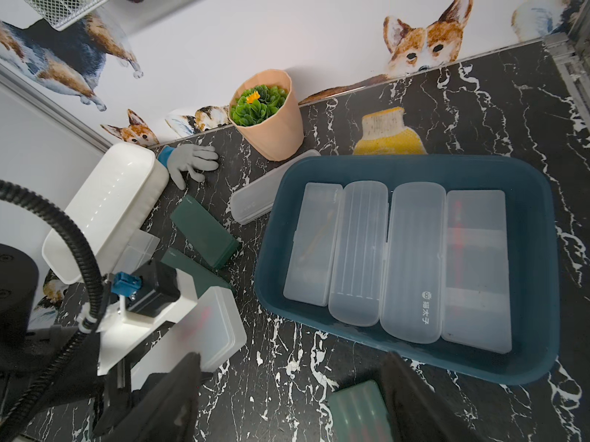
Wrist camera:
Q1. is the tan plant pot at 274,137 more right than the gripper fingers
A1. no

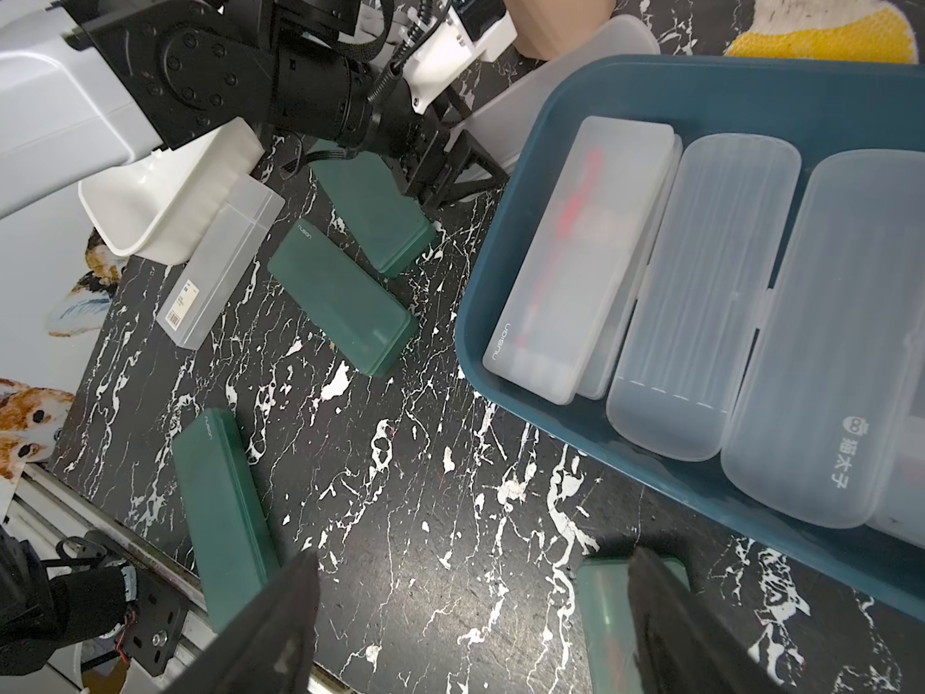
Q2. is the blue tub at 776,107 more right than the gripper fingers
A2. yes

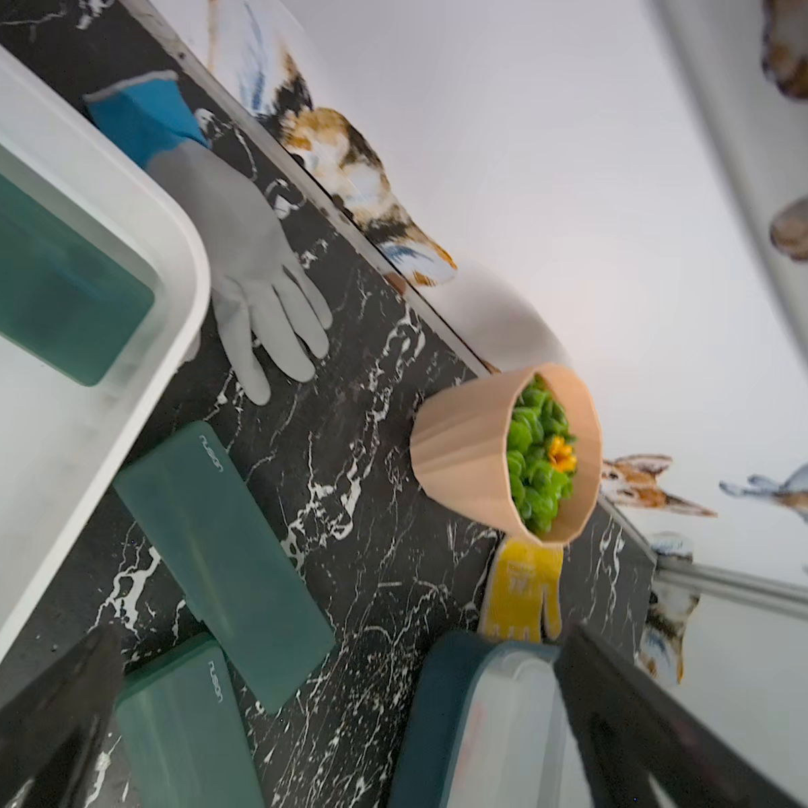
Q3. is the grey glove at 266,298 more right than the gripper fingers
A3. no

